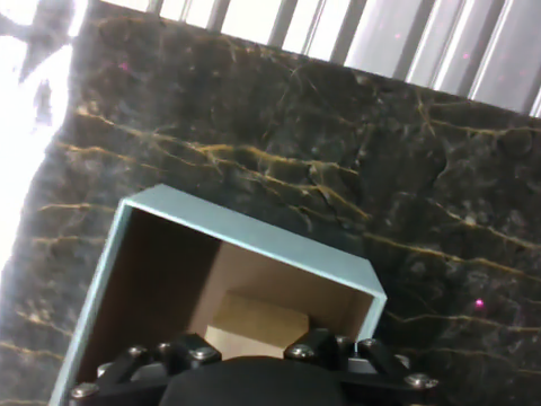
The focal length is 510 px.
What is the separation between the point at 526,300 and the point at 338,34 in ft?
0.673

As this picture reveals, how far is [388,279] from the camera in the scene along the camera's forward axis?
332 millimetres

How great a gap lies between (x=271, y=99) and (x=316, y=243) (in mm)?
96

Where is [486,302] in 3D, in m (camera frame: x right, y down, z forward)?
(0.138, 0.064, 0.329)

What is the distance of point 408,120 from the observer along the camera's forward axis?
31.8 cm

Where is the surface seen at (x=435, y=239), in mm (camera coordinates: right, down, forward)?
(105, 23, 326)

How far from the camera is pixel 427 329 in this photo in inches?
13.17

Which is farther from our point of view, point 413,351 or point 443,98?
point 413,351

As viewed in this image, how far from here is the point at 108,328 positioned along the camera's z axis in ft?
1.025

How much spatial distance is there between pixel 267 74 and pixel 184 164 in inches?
3.09

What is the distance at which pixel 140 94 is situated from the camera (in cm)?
32.7

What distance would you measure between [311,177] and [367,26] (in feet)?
0.324

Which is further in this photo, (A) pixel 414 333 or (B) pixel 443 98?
(A) pixel 414 333

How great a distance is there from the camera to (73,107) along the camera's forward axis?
1.088 ft

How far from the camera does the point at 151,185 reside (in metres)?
0.335

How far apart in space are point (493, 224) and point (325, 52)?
5.92 inches

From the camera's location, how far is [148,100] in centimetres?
32.8

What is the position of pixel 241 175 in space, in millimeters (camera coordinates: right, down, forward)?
(-19, -18, 330)

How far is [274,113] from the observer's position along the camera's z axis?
32.3 cm

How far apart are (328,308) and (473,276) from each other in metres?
0.094
